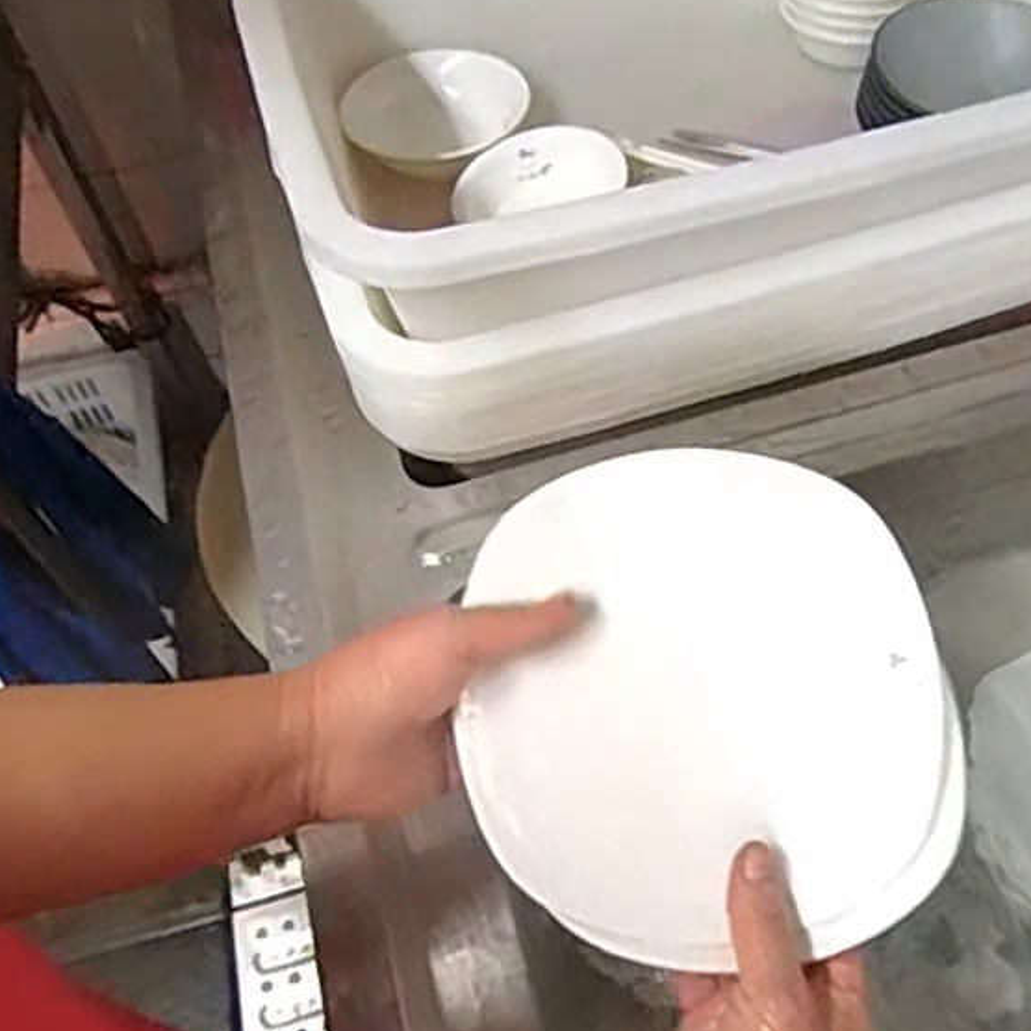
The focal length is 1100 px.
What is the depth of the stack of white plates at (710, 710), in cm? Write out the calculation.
Edges: (710, 449), (710, 975)
Physical size: about 21.4 cm
Apparent size = 975 - 449 = 526 px
Depth = focal length * physical size / apparent size = 1100 * 21.4 / 526 = 44.8 cm
